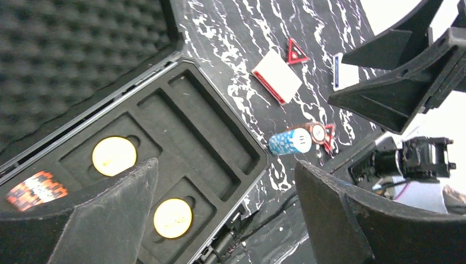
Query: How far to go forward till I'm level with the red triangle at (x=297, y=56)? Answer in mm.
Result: 367 millimeters.
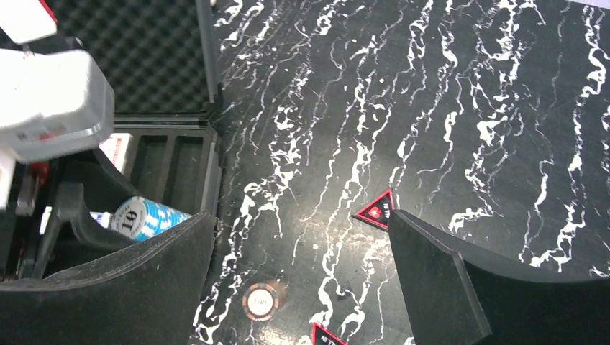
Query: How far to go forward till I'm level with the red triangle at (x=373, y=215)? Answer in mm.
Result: 149 millimeters.
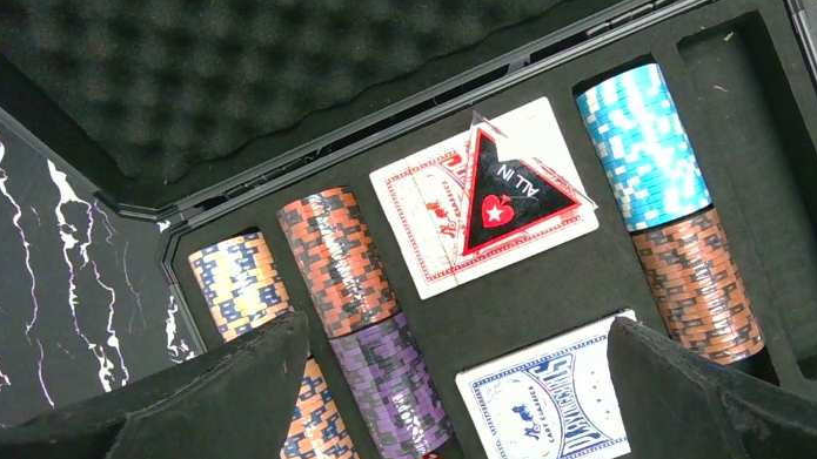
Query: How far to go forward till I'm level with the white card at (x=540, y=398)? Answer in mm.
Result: 25 millimeters.
